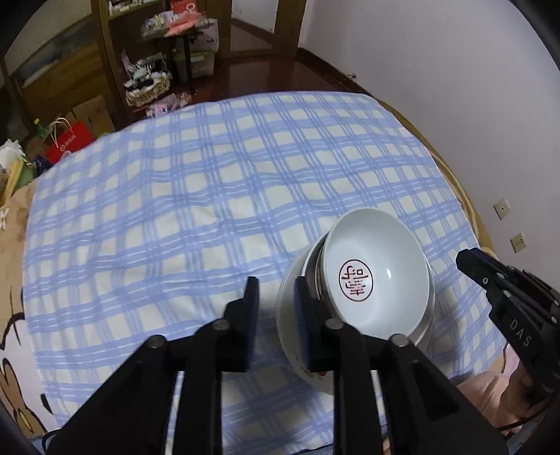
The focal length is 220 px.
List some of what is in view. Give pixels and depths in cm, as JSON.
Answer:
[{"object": "white bowl", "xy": [376, 273], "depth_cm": 19.8}, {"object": "cloth", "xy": [196, 217], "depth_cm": 25.2}]

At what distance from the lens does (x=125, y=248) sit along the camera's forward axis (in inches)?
8.99

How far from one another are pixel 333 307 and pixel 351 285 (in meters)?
0.063

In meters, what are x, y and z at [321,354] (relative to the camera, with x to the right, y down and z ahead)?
(0.016, 0.046, 0.068)

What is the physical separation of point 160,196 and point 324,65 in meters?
1.856

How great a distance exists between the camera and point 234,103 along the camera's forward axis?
36.2cm

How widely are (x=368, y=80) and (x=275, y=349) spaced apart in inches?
63.61

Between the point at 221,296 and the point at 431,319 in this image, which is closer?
the point at 431,319

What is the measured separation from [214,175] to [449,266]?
0.385 metres

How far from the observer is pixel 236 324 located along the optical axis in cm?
8.1

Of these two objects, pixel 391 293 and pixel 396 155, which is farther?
pixel 396 155

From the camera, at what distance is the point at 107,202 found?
257 mm

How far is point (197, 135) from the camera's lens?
12.76 inches

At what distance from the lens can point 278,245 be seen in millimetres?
250

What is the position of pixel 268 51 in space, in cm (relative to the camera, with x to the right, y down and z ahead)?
(-7.9, -162.0, 149.9)

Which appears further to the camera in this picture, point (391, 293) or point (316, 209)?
point (316, 209)

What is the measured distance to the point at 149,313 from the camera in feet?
0.650

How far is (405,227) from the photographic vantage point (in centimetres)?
17.9
